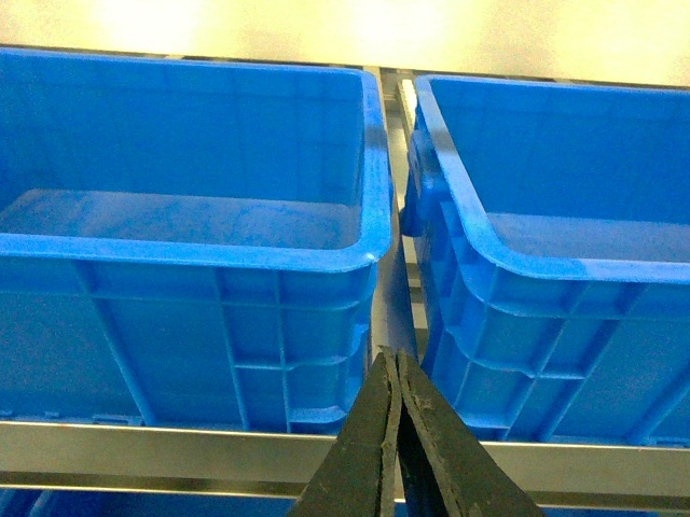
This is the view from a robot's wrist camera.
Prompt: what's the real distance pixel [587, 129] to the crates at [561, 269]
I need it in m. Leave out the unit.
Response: 0.349

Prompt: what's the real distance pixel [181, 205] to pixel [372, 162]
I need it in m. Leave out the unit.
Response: 0.319

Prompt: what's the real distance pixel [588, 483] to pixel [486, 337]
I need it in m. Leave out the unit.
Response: 0.154

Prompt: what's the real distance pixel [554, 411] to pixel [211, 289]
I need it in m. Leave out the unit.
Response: 0.219

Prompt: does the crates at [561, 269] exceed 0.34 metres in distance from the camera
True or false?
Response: False.

